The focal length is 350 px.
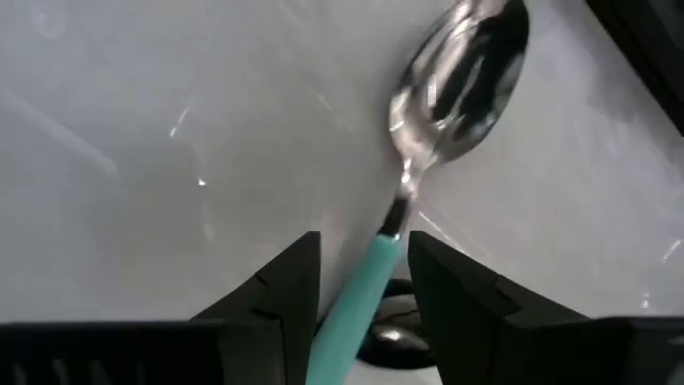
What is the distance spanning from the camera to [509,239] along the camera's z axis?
159 mm

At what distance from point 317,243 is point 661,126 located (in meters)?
0.172

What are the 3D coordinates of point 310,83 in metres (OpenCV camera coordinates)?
(-0.011, -0.039, 0.126)

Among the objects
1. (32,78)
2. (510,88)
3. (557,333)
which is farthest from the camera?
(510,88)

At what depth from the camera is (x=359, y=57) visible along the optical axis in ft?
0.417

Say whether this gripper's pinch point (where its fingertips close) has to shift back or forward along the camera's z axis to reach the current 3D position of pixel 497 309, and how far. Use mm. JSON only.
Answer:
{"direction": "back", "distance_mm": 46}

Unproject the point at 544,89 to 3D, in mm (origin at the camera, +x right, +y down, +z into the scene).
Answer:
(85, -43, 145)

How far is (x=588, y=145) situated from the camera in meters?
0.156

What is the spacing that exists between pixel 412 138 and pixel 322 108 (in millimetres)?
36

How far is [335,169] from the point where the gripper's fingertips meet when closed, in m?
0.040

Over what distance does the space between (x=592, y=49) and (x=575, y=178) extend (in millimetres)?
55

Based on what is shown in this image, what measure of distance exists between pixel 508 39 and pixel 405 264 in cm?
9.5

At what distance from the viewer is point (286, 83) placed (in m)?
0.124

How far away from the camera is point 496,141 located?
146mm

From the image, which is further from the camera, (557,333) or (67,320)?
(67,320)

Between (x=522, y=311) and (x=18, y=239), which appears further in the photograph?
(x=18, y=239)

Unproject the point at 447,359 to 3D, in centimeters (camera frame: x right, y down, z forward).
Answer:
(2.5, 3.9, 8.2)

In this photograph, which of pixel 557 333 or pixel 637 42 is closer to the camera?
pixel 557 333

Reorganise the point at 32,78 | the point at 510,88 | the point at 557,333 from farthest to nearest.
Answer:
the point at 510,88
the point at 32,78
the point at 557,333

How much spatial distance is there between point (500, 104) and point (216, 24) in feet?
0.353

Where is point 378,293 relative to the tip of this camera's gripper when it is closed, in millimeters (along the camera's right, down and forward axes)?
(4, 20, 24)

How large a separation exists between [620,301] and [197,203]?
214mm

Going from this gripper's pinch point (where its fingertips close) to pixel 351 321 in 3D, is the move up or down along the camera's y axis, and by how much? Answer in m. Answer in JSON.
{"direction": "down", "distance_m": 0.030}

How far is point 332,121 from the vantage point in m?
0.131

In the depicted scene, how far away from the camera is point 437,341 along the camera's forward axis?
0.287ft

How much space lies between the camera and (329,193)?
0.449ft

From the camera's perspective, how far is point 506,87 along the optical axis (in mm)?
134
